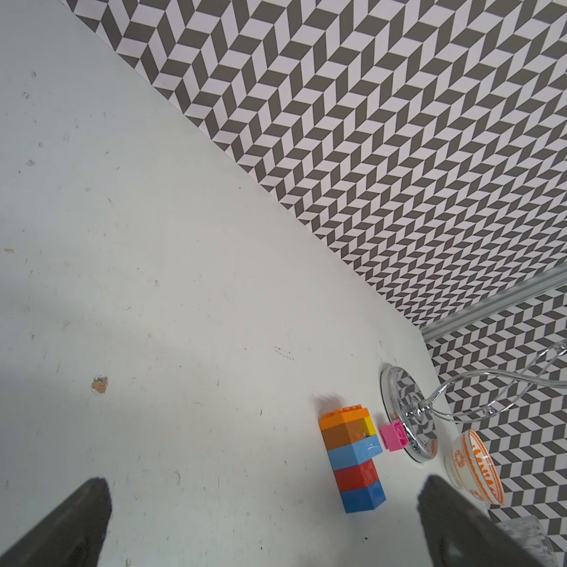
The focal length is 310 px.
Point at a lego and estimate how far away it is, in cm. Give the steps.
Pixel: (364, 499)
Edges: (343, 505), (383, 492)
Size in pixels = √((383 - 343)² + (505 - 492)²) = 42 px
Real size ≈ 4.2 cm
Distance from the camera = focal length × real size / size in pixels = 310 × 4.2 / 42 = 31.0 cm
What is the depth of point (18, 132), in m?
0.243
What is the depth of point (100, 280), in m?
0.237
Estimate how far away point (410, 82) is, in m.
0.438
